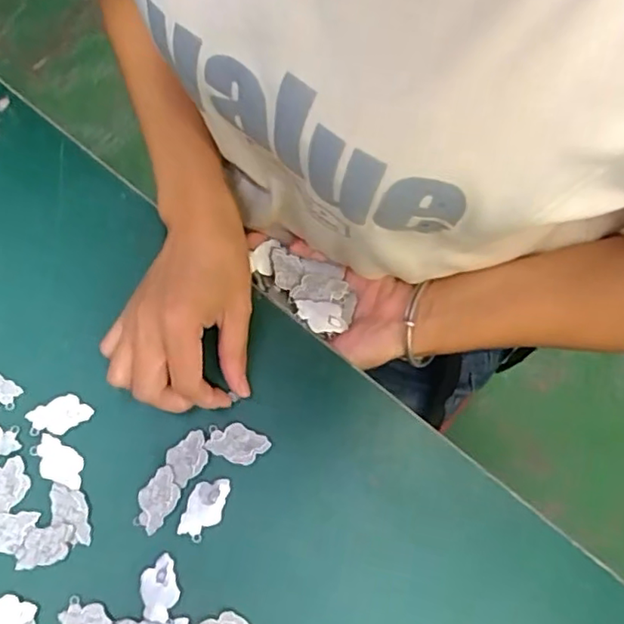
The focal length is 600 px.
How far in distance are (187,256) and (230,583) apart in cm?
19.0

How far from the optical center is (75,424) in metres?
0.373

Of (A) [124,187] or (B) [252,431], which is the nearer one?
(B) [252,431]

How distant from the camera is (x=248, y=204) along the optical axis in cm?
39.6

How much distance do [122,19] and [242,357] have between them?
8.93 inches

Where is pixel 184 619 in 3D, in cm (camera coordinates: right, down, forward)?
(-7.2, 17.4, 34.0)

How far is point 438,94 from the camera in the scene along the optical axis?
0.206 m

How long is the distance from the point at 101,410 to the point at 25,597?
0.112 metres

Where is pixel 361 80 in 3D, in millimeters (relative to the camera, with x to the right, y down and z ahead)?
(18, -84, 217)

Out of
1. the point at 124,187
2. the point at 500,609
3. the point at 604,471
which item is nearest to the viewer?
the point at 500,609

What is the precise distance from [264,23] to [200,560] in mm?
285

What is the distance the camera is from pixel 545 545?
1.150 ft

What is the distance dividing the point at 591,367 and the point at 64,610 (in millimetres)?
1018

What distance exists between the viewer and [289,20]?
22.2cm

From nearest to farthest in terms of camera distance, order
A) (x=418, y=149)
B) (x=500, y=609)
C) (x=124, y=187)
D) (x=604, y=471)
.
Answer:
(x=418, y=149) → (x=500, y=609) → (x=124, y=187) → (x=604, y=471)

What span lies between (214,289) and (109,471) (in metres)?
0.132

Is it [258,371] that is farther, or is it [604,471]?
[604,471]

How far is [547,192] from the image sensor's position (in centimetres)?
23.2

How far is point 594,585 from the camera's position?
34.4 centimetres

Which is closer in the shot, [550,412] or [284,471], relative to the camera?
[284,471]

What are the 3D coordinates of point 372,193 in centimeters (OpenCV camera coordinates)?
(2.5, -4.8, 24.3)

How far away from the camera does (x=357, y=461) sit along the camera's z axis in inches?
14.72

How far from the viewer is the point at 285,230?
40.4 cm
